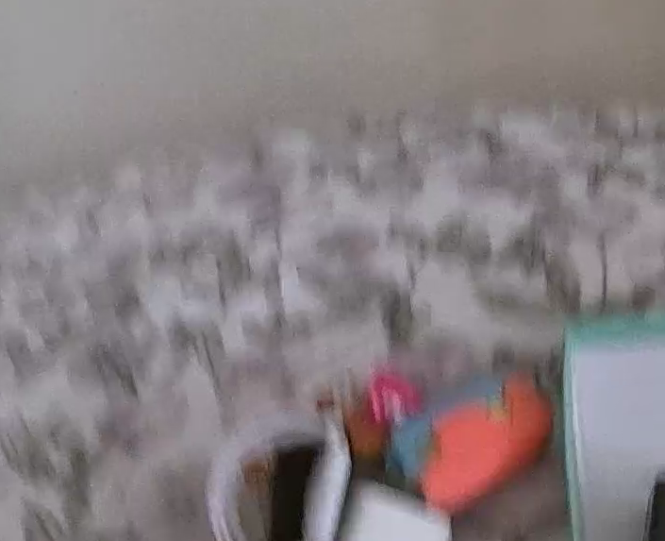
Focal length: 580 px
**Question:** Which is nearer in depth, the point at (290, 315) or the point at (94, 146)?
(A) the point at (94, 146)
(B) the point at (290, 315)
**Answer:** B

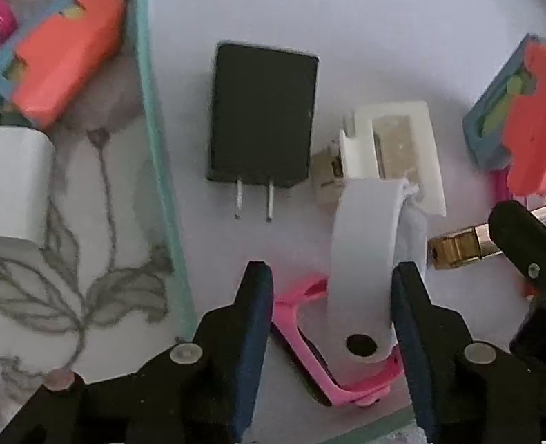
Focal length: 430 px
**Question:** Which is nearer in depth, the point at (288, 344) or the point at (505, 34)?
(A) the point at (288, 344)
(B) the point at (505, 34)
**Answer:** A

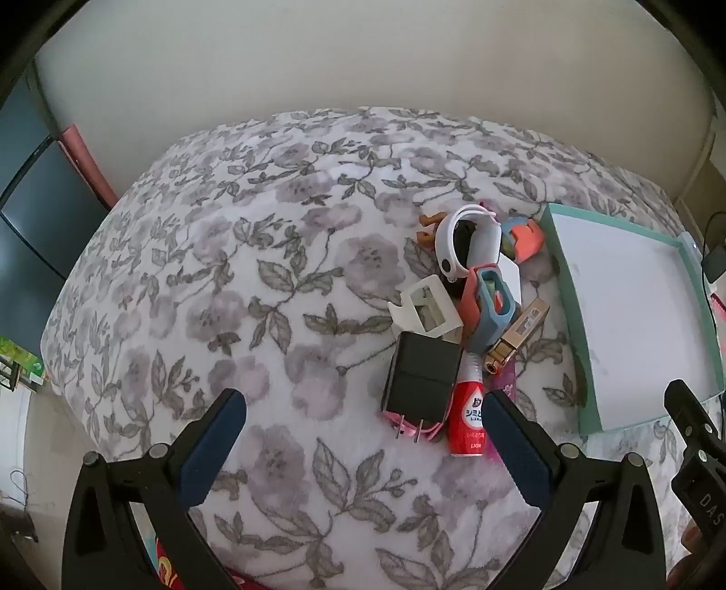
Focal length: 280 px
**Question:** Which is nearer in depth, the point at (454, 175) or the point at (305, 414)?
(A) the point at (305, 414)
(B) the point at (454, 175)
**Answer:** A

